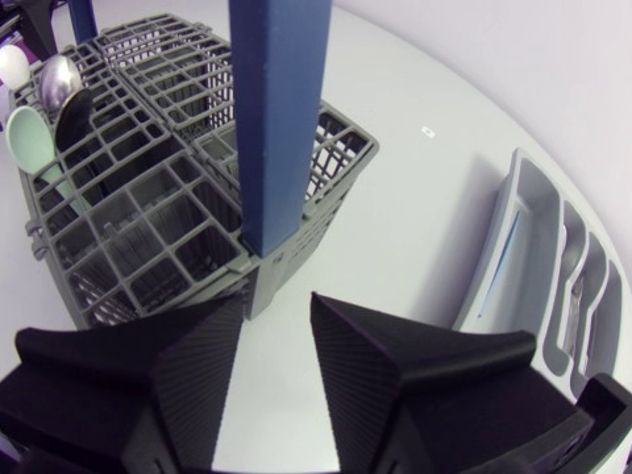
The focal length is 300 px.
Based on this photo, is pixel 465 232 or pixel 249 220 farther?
pixel 465 232

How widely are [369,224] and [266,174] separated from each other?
205mm

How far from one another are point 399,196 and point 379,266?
8.2 centimetres

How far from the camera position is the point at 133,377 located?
0.107 feet

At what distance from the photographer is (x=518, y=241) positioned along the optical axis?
30.2 centimetres

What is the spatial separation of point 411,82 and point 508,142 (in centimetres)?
19.3

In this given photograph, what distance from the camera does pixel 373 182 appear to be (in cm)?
28.8

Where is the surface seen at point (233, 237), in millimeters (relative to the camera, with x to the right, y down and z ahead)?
(-27, 0, 97)

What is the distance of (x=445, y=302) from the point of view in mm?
244

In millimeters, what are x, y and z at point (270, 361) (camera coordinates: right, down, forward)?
(-29, 86, 192)

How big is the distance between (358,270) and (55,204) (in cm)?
21.2

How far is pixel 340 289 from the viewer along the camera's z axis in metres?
0.229

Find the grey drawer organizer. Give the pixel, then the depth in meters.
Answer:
(529, 250), 0.291 meters

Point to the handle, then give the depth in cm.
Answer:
(278, 119), 5.7 cm

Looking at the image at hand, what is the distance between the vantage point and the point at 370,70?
0.399 metres

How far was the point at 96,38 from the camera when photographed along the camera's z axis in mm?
139

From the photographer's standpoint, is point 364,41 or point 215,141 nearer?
point 215,141

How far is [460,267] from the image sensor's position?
0.265 metres

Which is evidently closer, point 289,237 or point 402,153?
point 289,237
